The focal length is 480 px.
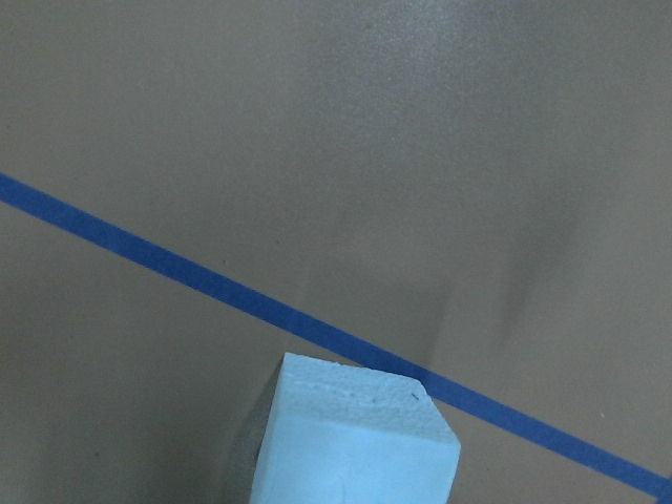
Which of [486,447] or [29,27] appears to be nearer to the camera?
[29,27]

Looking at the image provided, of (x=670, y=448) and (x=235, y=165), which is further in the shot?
(x=670, y=448)

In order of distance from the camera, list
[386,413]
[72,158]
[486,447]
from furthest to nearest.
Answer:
[486,447], [72,158], [386,413]

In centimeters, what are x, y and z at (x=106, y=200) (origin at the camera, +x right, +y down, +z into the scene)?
(-9.0, -2.0, 19.0)

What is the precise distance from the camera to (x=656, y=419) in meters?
0.21

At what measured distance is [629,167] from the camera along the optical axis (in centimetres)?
20.2

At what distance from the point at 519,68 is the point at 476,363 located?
0.12m

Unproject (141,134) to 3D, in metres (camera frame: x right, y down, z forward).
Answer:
(-0.076, -0.045, 0.188)

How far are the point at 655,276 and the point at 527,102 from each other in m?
0.09

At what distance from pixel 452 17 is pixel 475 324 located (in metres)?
0.12

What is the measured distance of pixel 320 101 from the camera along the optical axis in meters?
0.19

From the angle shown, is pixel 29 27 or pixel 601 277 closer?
pixel 29 27

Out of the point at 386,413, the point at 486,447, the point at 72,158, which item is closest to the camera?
the point at 386,413

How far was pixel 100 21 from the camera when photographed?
18.3 cm

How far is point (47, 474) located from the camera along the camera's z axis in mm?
198

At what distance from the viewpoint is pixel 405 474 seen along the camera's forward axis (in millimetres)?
149

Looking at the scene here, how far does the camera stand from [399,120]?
0.19m

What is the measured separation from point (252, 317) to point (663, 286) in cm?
17.6

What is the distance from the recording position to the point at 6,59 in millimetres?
182

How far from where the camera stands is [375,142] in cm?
19.5

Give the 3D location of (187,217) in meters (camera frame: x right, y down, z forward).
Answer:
(-0.059, -0.013, 0.192)

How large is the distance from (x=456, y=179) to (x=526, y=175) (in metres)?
0.03

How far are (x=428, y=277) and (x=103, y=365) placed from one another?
13.7 cm
